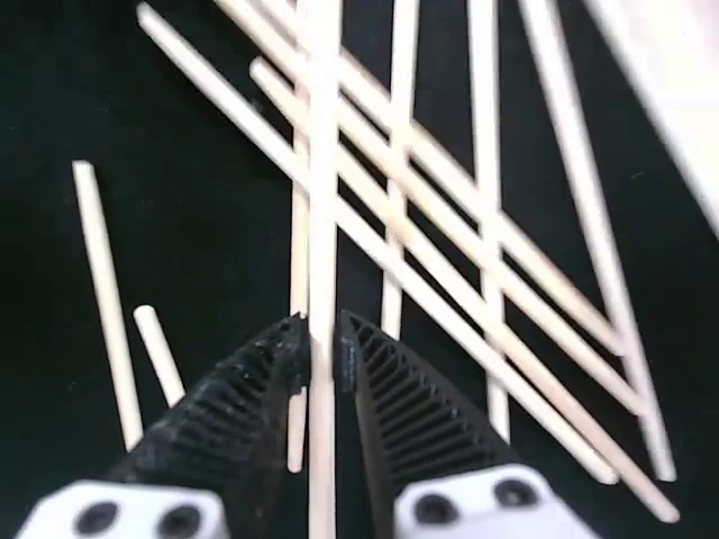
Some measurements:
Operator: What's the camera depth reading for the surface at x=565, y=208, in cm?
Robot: 15.7
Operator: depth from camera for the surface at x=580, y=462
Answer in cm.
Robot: 17.3
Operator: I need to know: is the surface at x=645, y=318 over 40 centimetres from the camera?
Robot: No.
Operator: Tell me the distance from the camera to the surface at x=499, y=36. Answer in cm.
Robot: 14.8
